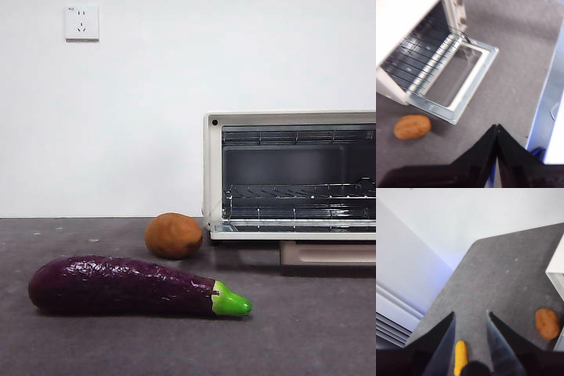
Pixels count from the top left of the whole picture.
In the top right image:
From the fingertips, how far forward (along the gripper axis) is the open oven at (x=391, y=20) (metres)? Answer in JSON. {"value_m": 0.356}
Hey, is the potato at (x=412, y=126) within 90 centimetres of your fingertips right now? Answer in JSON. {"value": true}
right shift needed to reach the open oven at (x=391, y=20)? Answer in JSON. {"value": false}
